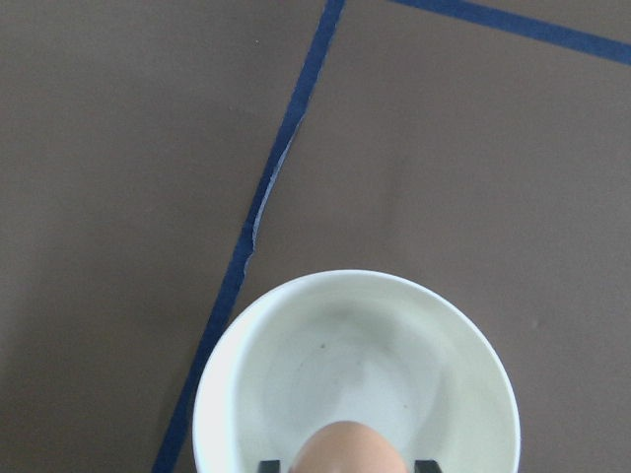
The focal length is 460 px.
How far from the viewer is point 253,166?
0.235 metres

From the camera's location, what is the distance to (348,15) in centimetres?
23.9

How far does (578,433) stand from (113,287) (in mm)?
232

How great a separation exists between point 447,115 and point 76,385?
0.230 meters

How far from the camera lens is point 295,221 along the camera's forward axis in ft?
0.754

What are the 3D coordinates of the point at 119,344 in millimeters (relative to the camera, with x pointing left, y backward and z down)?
(99, -232, 53)

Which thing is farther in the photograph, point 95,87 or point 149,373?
point 95,87

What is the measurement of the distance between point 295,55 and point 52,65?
0.447 ft

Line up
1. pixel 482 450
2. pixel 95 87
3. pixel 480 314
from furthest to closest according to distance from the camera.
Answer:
1. pixel 95 87
2. pixel 480 314
3. pixel 482 450

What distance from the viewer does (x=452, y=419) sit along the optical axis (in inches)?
7.91

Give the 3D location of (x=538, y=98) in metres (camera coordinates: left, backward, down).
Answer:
(-0.109, -0.224, -0.069)

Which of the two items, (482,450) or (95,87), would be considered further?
(95,87)

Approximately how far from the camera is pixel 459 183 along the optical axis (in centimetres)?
22.3

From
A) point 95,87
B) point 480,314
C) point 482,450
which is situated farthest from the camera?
point 95,87

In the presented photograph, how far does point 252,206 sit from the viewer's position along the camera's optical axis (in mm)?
233

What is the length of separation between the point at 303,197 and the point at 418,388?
106mm

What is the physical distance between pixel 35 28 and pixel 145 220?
0.432 feet

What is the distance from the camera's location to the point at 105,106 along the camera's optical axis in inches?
9.76

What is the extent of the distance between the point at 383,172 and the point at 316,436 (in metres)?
0.125

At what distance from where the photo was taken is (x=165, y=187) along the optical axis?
0.239 m

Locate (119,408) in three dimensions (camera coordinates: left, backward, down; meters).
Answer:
(0.098, -0.228, 0.084)

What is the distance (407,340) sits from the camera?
20.6 cm
